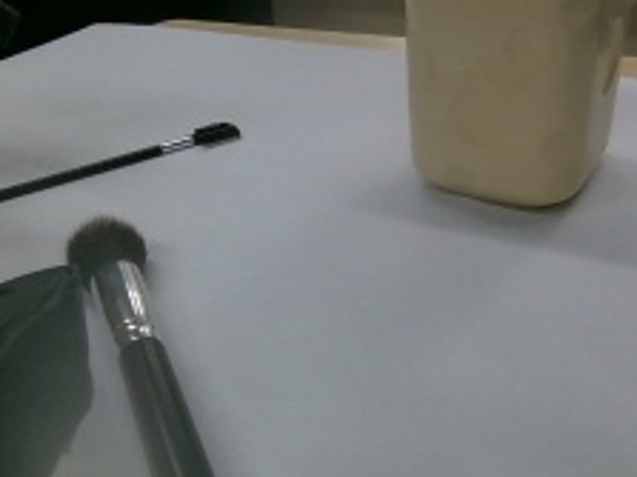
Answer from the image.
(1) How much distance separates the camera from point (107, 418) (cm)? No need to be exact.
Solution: 21 cm
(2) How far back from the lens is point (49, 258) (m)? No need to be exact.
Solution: 0.31 m
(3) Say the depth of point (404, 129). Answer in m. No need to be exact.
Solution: 0.37 m
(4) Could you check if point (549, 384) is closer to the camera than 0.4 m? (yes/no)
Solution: yes
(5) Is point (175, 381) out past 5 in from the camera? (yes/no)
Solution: yes
